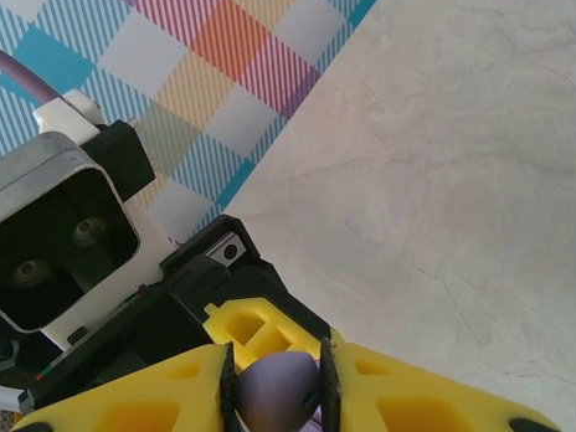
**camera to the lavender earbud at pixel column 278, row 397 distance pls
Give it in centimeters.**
It's roughly 8.5 centimeters from the lens.

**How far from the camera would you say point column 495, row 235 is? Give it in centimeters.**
I'd estimate 39.0 centimeters.

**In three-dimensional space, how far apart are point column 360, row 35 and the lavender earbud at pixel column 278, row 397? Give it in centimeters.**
About 64.1 centimeters.

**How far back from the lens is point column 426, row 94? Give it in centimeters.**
It's roughly 51.2 centimeters from the lens.

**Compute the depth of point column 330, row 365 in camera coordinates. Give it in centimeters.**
I'd estimate 8.1 centimeters.

